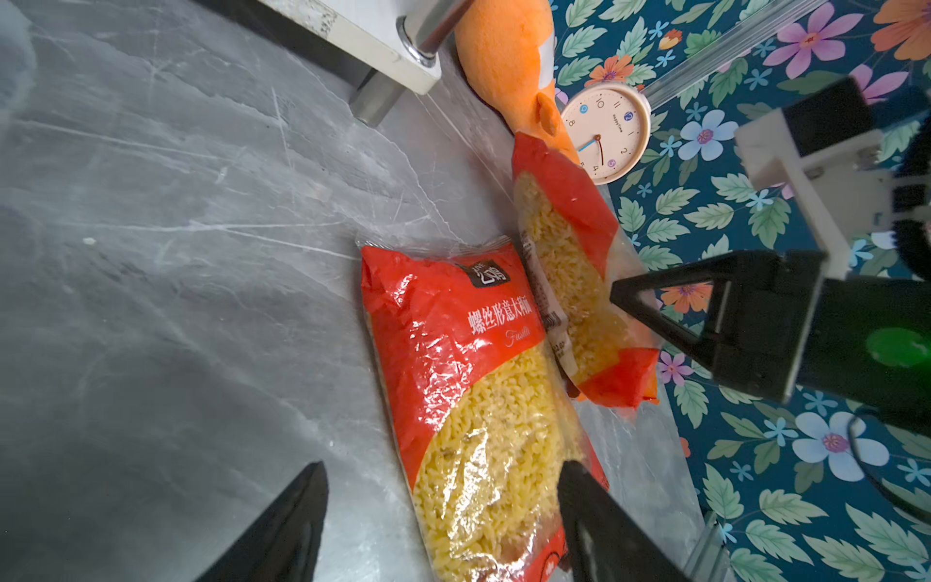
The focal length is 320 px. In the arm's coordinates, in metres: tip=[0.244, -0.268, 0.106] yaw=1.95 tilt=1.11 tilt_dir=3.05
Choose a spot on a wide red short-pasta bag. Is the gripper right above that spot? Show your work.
Wide red short-pasta bag: at (489, 431)
Where the gripper would land: (309, 477)
Offset right in the picture ~ 0.088 m
Offset up in the picture ~ 0.022 m
Picture right, in the arm's axes = (cos(yaw), sin(yaw)) = (cos(1.95), sin(1.95)) = (-0.370, 0.929)
Picture up, in the arm's axes = (-sin(yaw), cos(yaw)) = (-0.929, -0.370)
Move = offset right * picture right + offset up * picture up = 0.088 * (-0.370, 0.929) + 0.022 * (-0.929, -0.370) = (-0.053, 0.074) m
Goal = tip + move = (0.244, -0.268) + (-0.053, 0.074) = (0.191, -0.194) m
Distance to move = sqrt((-0.053)**2 + 0.074**2) = 0.091 m
Lined up (within 0.02 m)? 0.091 >= 0.02, so no
